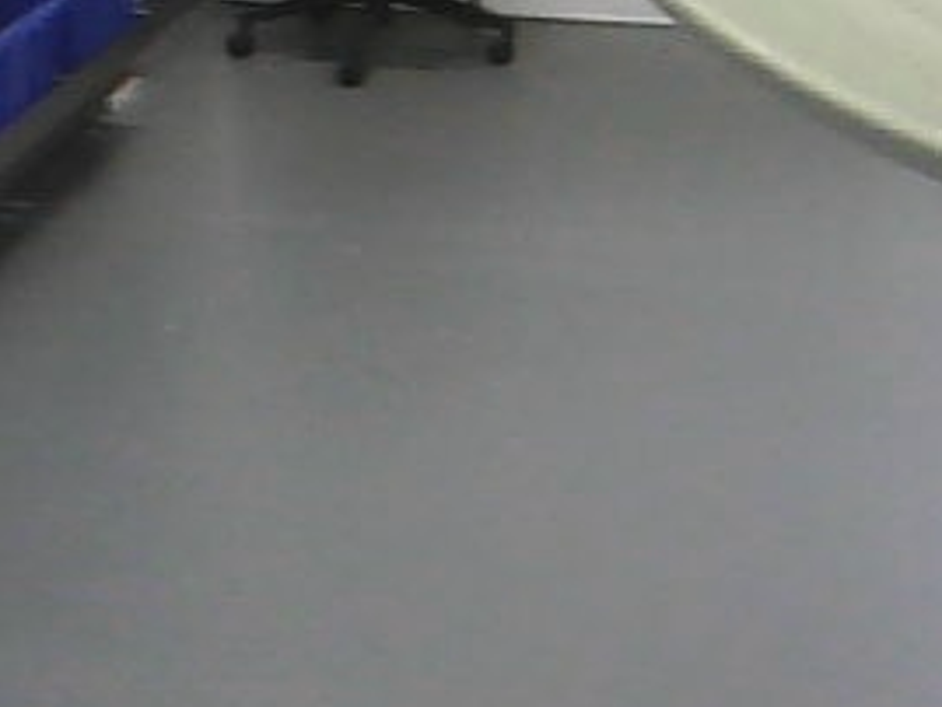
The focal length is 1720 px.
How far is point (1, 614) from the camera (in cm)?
177.1
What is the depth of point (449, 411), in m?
2.22
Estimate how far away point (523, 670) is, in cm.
167.5
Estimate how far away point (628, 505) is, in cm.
193.5
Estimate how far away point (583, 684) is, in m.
1.66
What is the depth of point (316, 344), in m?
2.42
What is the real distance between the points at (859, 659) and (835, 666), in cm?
3.5
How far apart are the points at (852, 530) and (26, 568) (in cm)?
92.4
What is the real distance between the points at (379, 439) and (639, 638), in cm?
53.3
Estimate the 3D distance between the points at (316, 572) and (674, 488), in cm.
42.6
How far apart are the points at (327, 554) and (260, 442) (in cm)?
28.0
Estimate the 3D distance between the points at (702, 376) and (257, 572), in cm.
68.7
